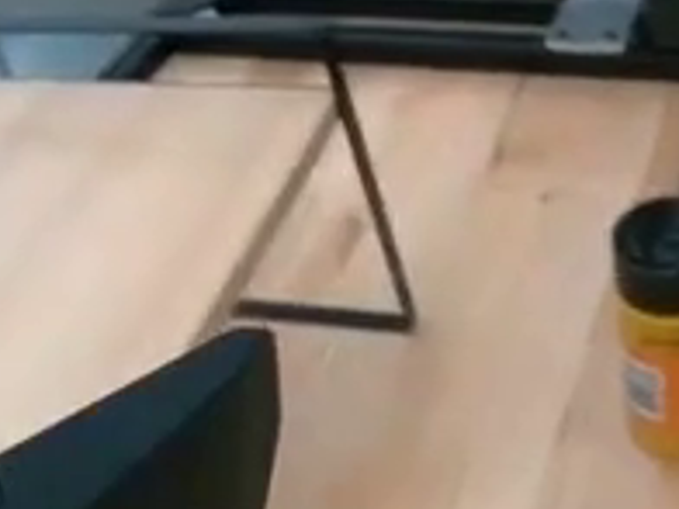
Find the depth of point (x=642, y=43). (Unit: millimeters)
662 mm
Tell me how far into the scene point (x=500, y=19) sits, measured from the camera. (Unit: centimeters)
74.9 cm
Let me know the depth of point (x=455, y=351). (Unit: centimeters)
54.8 cm
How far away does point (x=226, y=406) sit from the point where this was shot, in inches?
3.8 in
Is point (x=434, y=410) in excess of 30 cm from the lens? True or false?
true
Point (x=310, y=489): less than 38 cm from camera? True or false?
false
